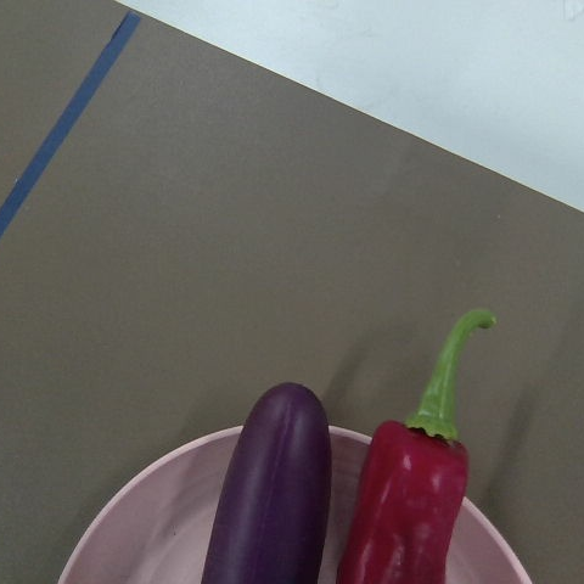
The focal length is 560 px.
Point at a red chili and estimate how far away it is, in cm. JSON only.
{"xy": [416, 465], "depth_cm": 18.4}
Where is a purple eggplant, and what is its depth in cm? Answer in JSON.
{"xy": [268, 538], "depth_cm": 18.8}
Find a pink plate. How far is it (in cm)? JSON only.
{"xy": [149, 535], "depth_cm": 24.4}
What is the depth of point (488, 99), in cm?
37.4
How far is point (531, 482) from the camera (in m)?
0.234
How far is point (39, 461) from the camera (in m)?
0.274
